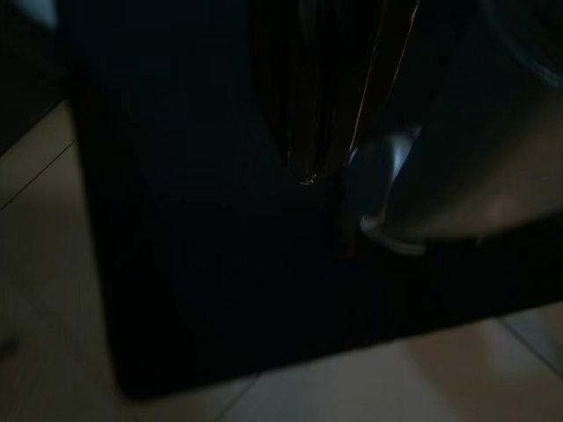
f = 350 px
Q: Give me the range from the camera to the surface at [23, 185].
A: 777 mm
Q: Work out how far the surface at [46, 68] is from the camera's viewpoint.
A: 739 mm
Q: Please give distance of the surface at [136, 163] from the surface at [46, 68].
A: 275 mm
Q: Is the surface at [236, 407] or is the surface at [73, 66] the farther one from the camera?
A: the surface at [73, 66]
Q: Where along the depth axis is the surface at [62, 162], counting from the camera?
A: 775 mm
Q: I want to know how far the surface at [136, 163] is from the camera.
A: 762 mm
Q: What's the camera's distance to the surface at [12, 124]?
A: 751 mm
